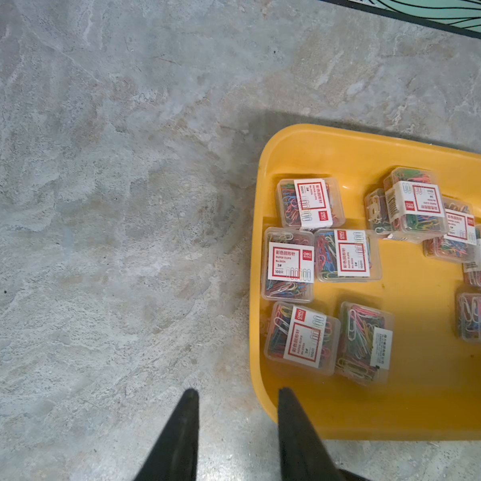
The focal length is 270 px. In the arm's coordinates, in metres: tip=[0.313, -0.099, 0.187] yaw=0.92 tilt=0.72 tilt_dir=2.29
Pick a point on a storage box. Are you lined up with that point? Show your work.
Storage box: at (440, 400)
Spot straight below the gripper: (206, 344)
Offset right in the picture ≈ 0.247 m
Offset up in the picture ≈ -0.057 m
Picture right, in the arm's axes = (cos(yaw), sin(yaw)) = (cos(0.92), sin(0.92)) = (0.606, 0.796)
Picture up, in the arm's axes = (-sin(yaw), cos(yaw)) = (-0.796, 0.606)
Move = offset right × picture right + offset up × picture up = 0.247 × (0.606, 0.796) + (-0.057) × (-0.796, 0.606) = (0.195, 0.162) m
New position = tip + move = (0.313, -0.099) + (0.195, 0.162) = (0.508, 0.063) m
Distance to move = √(0.195² + 0.162²) = 0.254 m
Lined up (within 0.02 m)? 0.254 ≥ 0.02, so no
